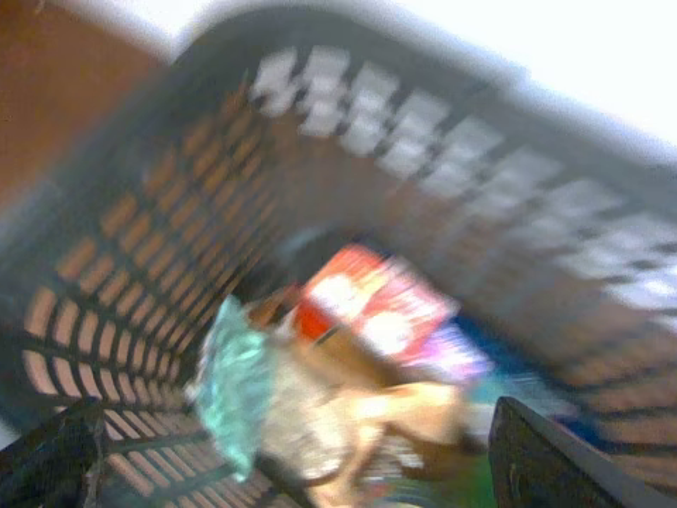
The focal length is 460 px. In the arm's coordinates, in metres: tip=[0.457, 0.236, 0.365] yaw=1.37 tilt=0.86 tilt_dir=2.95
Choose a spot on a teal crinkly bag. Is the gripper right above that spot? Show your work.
Teal crinkly bag: at (229, 392)
Going straight down, the gripper lands at: (308, 452)
Gap right in the picture ~ -0.069 m
Gap up in the picture ~ 0.048 m
Picture right, in the arm's axes = (cos(yaw), sin(yaw)) = (cos(1.37), sin(1.37)) = (0.199, 0.980)
Picture up, in the arm's axes = (-sin(yaw), cos(yaw)) = (-0.980, 0.199)
Move = gap right * picture right + gap up * picture up = -0.069 * (0.199, 0.980) + 0.048 * (-0.980, 0.199) = (-0.061, -0.058) m
Target = tip + move = (0.457, 0.236) + (-0.061, -0.058) = (0.396, 0.178) m
Distance to move = sqrt((-0.061)**2 + (-0.058)**2) = 0.084 m
Lined up (within 0.02 m)? 0.084 >= 0.02, so no
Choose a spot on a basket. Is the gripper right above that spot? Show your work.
Basket: at (583, 270)
Going straight down, the gripper lands at: (308, 452)
Gap right in the picture ~ 0.187 m
Gap up in the picture ~ 0.111 m
Picture right, in the arm's axes = (cos(yaw), sin(yaw)) = (cos(1.37), sin(1.37)) = (0.199, 0.980)
Picture up, in the arm's axes = (-sin(yaw), cos(yaw)) = (-0.980, 0.199)
Move = gap right * picture right + gap up * picture up = 0.187 * (0.199, 0.980) + 0.111 * (-0.980, 0.199) = (-0.072, 0.205) m
Target = tip + move = (0.457, 0.236) + (-0.072, 0.205) = (0.385, 0.441) m
Distance to move = sqrt((-0.072)**2 + 0.205**2) = 0.217 m
Lined up (within 0.02 m)? 0.217 >= 0.02, so no
